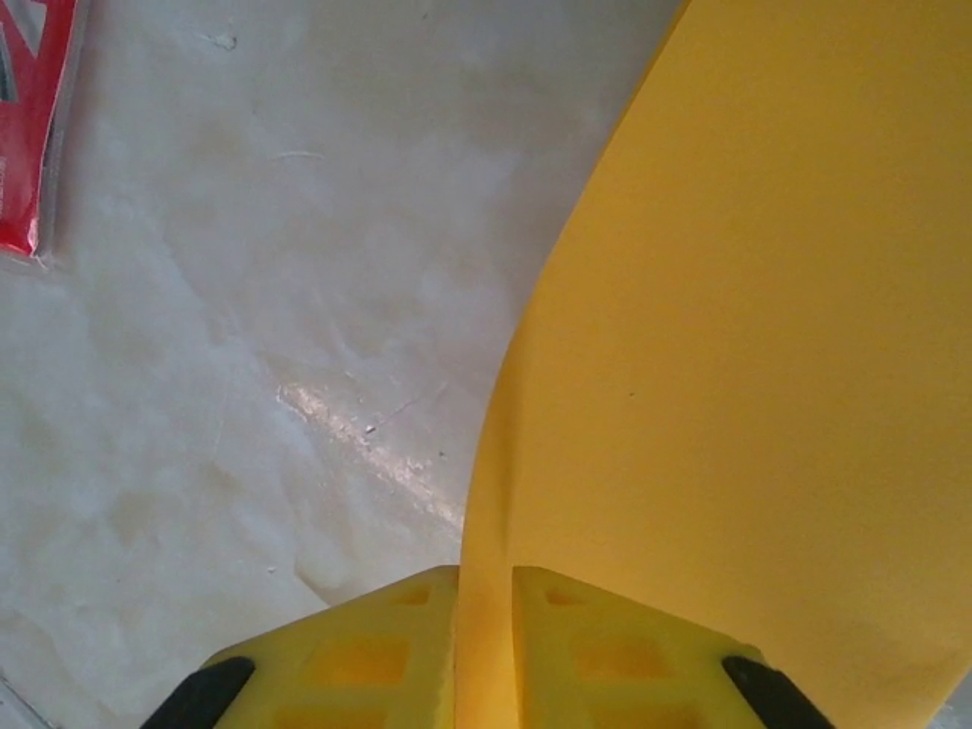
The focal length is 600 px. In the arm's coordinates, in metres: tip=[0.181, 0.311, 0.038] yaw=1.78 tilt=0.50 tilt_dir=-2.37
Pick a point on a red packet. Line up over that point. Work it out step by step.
Red packet: pixel (38, 31)
Going straight down, the gripper lands at: (525, 546)
Gap right in the picture: about -0.116 m
Gap up in the picture: about 0.114 m
Picture right, in the arm's axes = (cos(yaw), sin(yaw)) = (cos(1.78), sin(1.78)) = (-0.208, 0.978)
Picture up, in the arm's axes = (-sin(yaw), cos(yaw)) = (-0.978, -0.208)
Move = gap right * picture right + gap up * picture up = -0.116 * (-0.208, 0.978) + 0.114 * (-0.978, -0.208) = (-0.087, -0.137) m
Goal = tip + move = (0.181, 0.311) + (-0.087, -0.137) = (0.094, 0.174) m
Distance to move = sqrt((-0.087)^2 + (-0.137)^2) = 0.162 m
Already lined up (within 0.02 m)? 0.162 >= 0.02, so no
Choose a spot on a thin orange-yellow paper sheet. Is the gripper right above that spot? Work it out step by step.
Thin orange-yellow paper sheet: pixel (726, 436)
Going straight down, the gripper lands at: (525, 546)
Gap right in the picture: about 0.037 m
Gap up in the picture: about 0.023 m
Picture right, in the arm's axes = (cos(yaw), sin(yaw)) = (cos(1.78), sin(1.78)) = (-0.208, 0.978)
Picture up, in the arm's axes = (-sin(yaw), cos(yaw)) = (-0.978, -0.208)
Move = gap right * picture right + gap up * picture up = 0.037 * (-0.208, 0.978) + 0.023 * (-0.978, -0.208) = (-0.030, 0.031) m
Goal = tip + move = (0.181, 0.311) + (-0.030, 0.031) = (0.151, 0.342) m
Distance to move = sqrt((-0.030)^2 + 0.031^2) = 0.043 m
Lined up (within 0.02 m)? 0.043 >= 0.02, so no
